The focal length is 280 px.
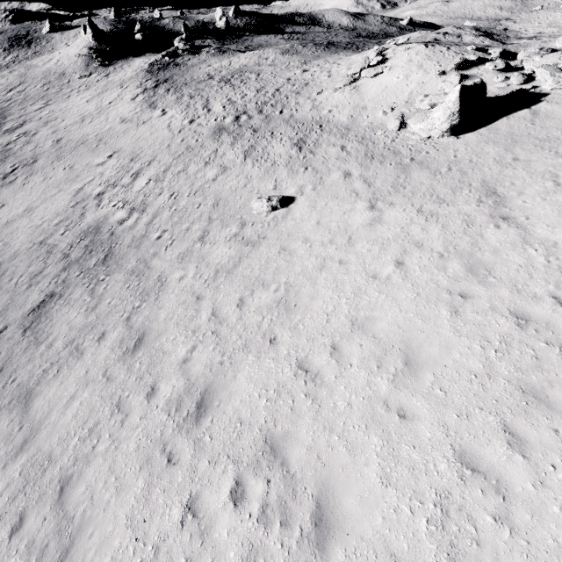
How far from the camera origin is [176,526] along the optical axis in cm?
628

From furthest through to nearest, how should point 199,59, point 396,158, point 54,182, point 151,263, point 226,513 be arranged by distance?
1. point 199,59
2. point 54,182
3. point 396,158
4. point 151,263
5. point 226,513

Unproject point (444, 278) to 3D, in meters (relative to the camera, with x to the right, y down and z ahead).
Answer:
(5.27, -0.07, 9.05)

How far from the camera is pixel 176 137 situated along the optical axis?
2380 centimetres

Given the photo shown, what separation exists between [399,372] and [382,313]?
2019mm

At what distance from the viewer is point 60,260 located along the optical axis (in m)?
15.7

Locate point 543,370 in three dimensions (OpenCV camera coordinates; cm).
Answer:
(596, 203, 639)

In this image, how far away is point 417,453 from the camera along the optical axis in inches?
235

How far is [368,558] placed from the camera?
16.8 ft

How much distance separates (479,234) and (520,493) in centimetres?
785

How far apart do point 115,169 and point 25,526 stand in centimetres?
2197

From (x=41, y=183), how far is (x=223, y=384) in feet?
78.1

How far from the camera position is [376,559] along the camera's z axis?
5074mm

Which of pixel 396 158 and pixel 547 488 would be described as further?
pixel 396 158

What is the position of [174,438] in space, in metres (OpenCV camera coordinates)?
(-2.94, 4.34, 7.74)

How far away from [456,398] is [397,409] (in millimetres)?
1343

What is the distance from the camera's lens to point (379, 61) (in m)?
22.1

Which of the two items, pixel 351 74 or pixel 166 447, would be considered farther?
pixel 351 74

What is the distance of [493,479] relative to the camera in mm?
5332

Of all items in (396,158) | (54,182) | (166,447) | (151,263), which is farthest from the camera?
(54,182)

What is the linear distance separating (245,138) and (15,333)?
59.8 ft

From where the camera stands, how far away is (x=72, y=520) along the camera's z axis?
698cm
